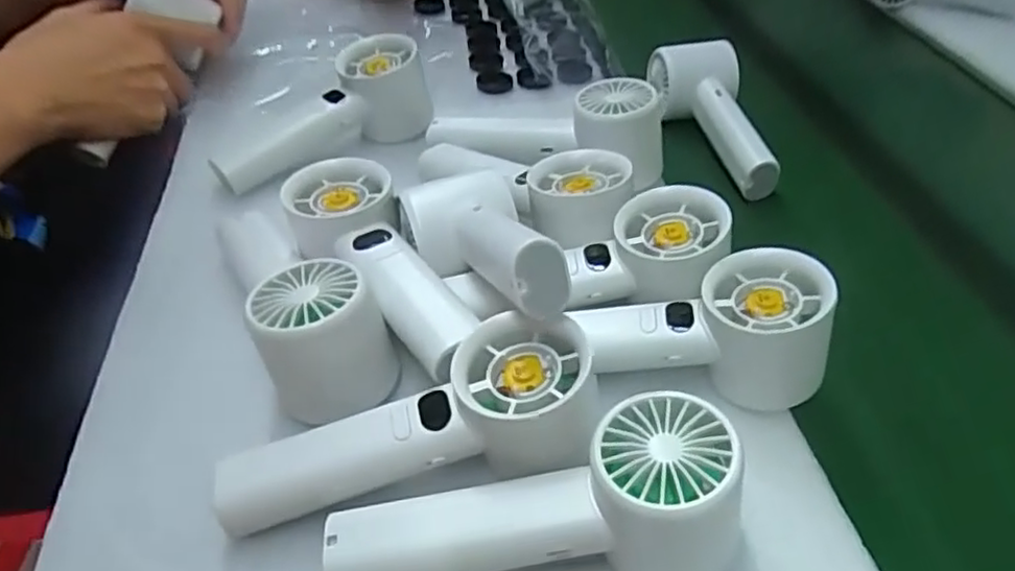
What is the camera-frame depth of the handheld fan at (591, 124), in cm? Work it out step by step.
Opposite edges: (430, 125), (662, 176)
True size across the view ≈ 16.0 cm
Size in pixels = √((662 − 430)² + (176 − 125)²) = 238 px
Focal length ≈ 720 px
Depth = focal length × true size / size in pixels = 720 × 16.0 / 238 = 48.4 cm
